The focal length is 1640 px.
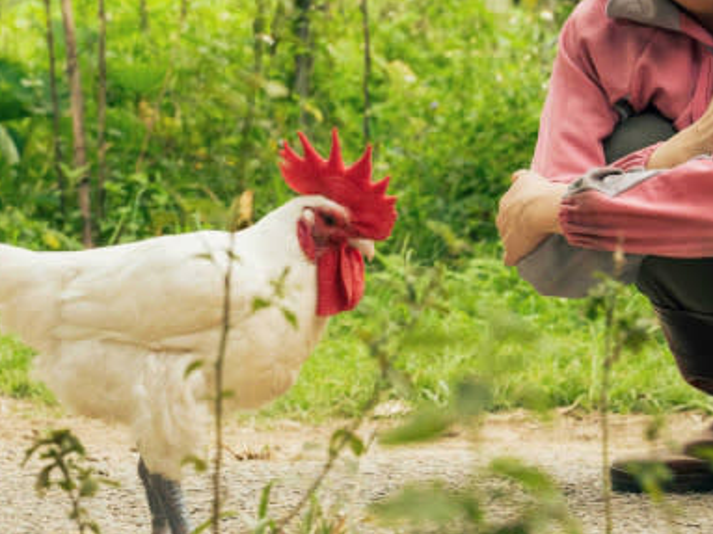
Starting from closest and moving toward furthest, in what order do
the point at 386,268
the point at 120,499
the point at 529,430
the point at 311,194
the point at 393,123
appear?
1. the point at 311,194
2. the point at 120,499
3. the point at 529,430
4. the point at 386,268
5. the point at 393,123

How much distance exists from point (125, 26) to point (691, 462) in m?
4.24

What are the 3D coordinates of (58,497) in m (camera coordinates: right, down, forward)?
(-0.59, 0.46, 3.28)

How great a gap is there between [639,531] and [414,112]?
3.96m

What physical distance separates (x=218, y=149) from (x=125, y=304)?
12.6ft

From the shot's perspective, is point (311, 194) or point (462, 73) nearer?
point (311, 194)

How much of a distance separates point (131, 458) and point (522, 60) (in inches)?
150

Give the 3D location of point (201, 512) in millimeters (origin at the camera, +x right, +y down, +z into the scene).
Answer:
(-284, 451, 3044)

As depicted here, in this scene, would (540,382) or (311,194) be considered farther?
(540,382)

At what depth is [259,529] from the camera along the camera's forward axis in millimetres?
2162

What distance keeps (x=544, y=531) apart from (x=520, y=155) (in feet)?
12.6

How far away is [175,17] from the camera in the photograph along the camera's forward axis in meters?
6.95

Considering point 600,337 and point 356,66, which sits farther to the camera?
point 356,66

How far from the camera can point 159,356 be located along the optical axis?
8.49 ft

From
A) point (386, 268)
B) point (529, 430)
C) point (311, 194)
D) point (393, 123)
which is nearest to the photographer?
point (311, 194)

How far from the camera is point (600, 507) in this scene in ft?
10.1

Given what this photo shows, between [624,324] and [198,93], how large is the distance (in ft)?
14.3

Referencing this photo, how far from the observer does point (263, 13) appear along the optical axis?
241 inches

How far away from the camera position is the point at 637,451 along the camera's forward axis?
13.5 feet

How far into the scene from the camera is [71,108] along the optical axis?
6.29 metres

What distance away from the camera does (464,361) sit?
4811mm

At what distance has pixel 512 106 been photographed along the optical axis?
6557mm

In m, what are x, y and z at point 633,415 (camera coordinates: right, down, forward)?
(0.79, 0.42, 4.69)
